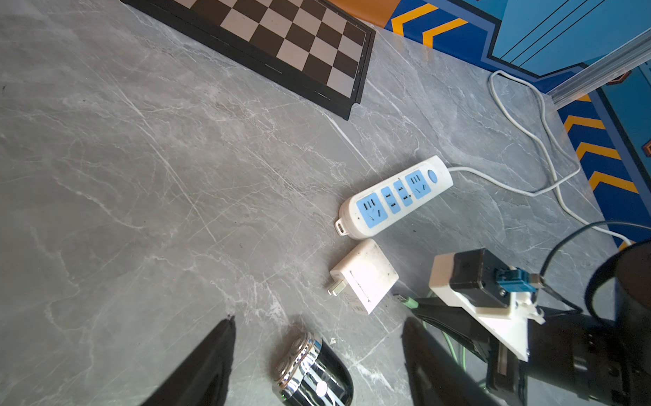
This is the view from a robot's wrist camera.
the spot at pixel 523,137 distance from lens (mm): 543
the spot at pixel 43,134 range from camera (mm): 208
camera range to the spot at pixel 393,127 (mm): 389
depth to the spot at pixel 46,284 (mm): 181
